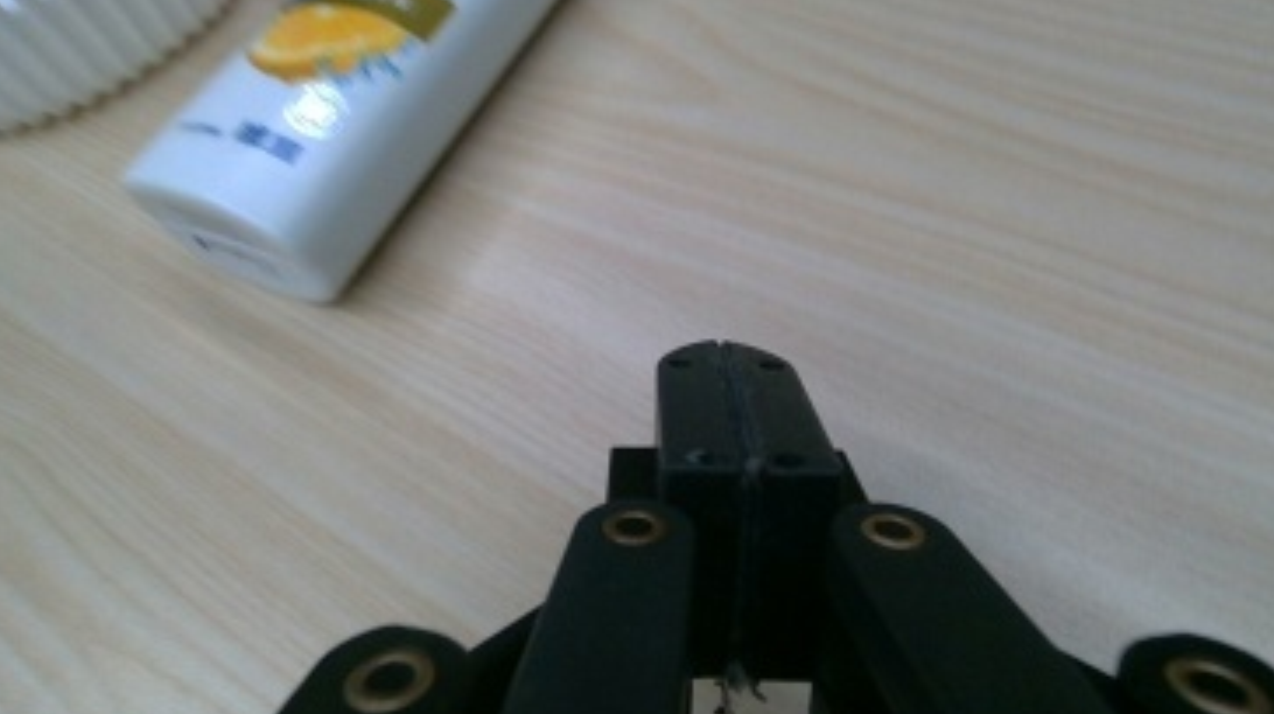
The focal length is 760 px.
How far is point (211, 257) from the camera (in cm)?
17.3
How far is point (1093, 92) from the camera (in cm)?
17.5
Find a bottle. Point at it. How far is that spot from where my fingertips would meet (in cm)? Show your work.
Where the fingertips would meet: pixel (703, 390), depth ≈ 11.2 cm
Bottle: pixel (281, 173), depth ≈ 14.7 cm
Ahead = object depth - fingertip depth = 14.7 - 11.2 = 3.5 cm
Right of the fingertips ≈ -7.9 cm
Down from the fingertips ≈ -4.0 cm
Straight-line distance = sqrt(ahead^2 + right^2 + down^2) = sqrt(3.5^2 + (-7.9)^2 + (-4.0)^2) = 9.5 cm
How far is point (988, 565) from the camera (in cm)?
12.8
